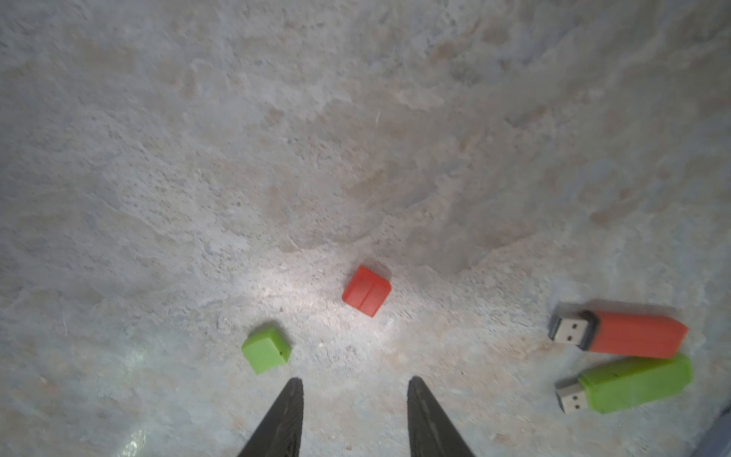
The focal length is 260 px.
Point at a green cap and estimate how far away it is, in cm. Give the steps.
Position in the image: (265, 351)
Endpoints: (247, 359), (285, 341)
Apparent size = √((285 - 247)² + (359 - 341)²) = 42 px
Actual size ≈ 2.0 cm
Depth = focal length × actual size / apparent size = 260 × 2.0 / 42 = 12.4 cm
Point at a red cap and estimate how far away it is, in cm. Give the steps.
Position in the image: (366, 290)
Endpoints: (349, 281), (383, 302)
Apparent size = √((383 - 349)² + (302 - 281)²) = 40 px
Actual size ≈ 1.8 cm
Depth = focal length × actual size / apparent size = 260 × 1.8 / 40 = 11.7 cm
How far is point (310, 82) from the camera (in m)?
0.097
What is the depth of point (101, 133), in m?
0.107
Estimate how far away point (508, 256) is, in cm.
11.4
